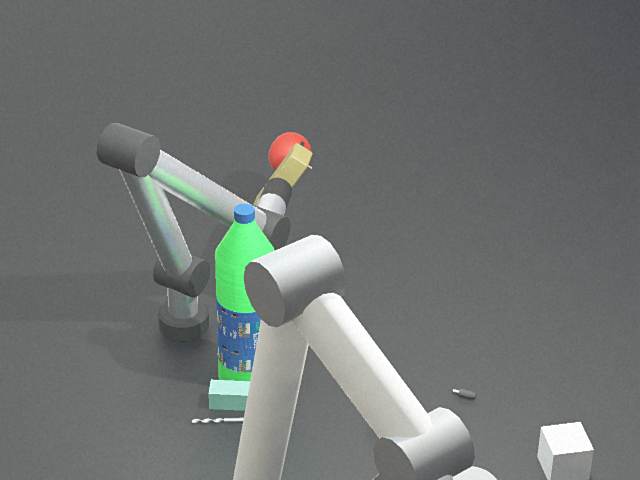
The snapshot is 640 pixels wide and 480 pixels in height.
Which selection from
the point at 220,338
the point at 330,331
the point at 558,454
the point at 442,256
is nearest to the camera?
the point at 330,331

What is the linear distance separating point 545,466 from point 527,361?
0.25 meters

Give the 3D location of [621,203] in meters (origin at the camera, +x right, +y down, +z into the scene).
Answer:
(0.544, -0.066, 2.941)

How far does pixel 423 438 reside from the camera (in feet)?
5.88

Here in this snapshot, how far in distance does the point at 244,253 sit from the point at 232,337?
15.2cm

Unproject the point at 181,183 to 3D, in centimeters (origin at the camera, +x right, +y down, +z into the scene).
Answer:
(-20.3, -8.3, 238.5)

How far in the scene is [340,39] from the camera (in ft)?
11.24

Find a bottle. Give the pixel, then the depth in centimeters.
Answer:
[233,296], 239.9 centimeters

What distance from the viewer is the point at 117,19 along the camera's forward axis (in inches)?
137.17

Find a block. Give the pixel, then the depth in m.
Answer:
(228, 394), 2.451 m

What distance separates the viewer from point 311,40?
3422 millimetres

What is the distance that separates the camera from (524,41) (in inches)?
135.15

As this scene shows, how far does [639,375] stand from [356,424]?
462 millimetres

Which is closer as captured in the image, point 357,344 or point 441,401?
point 357,344

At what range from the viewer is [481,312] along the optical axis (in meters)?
2.67

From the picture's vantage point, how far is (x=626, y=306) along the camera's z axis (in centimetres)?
269.4

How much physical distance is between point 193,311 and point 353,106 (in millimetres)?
767

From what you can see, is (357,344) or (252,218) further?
(252,218)

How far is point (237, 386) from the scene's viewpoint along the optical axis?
246.7 cm
